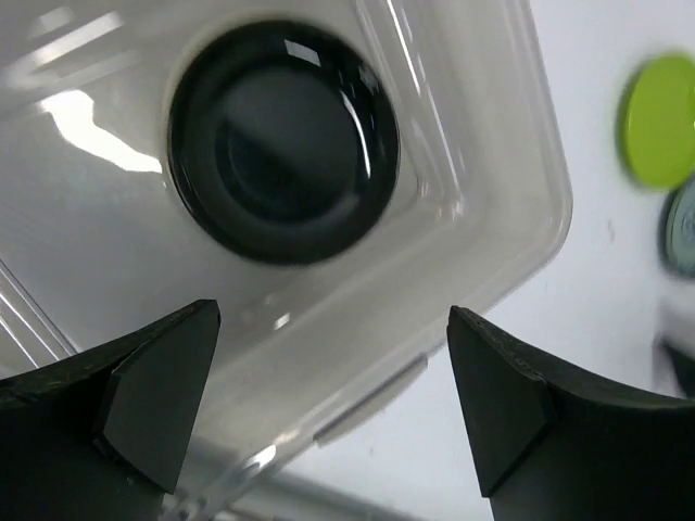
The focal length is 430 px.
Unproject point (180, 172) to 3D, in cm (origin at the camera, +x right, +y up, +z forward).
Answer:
(-10.0, 5.6, 25.6)

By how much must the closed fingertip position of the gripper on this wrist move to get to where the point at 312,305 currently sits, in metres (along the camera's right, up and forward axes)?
(-0.022, -0.016, 0.192)

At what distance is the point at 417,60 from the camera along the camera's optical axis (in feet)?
1.133

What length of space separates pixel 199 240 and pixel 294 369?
128 mm

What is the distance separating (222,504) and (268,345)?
11.8cm

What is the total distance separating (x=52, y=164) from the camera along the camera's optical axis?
0.825 ft

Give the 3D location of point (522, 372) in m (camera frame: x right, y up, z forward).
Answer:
(0.035, -0.022, 0.085)

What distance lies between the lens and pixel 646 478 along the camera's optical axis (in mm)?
54

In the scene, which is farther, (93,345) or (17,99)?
(93,345)

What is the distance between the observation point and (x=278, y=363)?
1.110 feet

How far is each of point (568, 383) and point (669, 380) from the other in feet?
2.244

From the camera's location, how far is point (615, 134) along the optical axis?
46.3 centimetres

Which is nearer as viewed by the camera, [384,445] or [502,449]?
[502,449]

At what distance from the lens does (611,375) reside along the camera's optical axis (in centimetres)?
54.0

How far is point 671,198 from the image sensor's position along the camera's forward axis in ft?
1.735

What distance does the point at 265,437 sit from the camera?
257 mm

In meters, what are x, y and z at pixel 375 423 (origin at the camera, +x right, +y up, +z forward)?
(0.025, -0.146, 0.391)

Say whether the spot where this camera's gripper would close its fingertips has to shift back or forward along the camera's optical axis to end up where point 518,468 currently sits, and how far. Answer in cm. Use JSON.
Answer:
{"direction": "back", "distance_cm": 6.2}

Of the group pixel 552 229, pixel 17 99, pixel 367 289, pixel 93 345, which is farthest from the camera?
pixel 367 289

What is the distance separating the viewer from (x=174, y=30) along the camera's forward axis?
0.267 m

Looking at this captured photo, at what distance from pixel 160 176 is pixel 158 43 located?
8.2 centimetres

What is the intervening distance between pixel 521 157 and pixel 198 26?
0.247 m

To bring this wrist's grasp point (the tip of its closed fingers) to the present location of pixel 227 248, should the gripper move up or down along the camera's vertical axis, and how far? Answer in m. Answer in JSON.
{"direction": "up", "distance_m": 0.027}

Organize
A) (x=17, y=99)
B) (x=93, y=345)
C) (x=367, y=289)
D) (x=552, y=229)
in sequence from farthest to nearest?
(x=367, y=289)
(x=552, y=229)
(x=93, y=345)
(x=17, y=99)

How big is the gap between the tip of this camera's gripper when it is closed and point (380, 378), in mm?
140

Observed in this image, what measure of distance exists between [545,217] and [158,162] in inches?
11.10

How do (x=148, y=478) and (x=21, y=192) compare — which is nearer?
(x=148, y=478)
